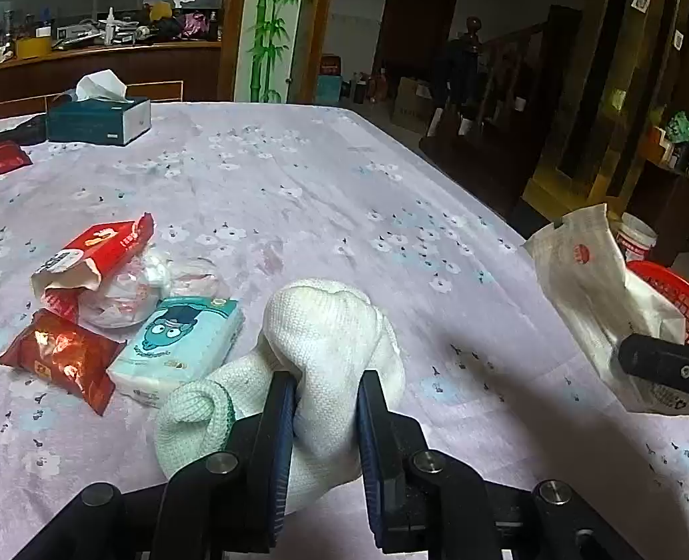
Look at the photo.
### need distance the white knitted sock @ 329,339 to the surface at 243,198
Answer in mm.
about 330 mm

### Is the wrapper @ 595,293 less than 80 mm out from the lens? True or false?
false

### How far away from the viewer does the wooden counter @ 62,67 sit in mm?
about 792 mm

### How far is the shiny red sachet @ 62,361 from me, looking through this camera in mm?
about 176 mm

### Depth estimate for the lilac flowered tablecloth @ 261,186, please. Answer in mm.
about 440 mm

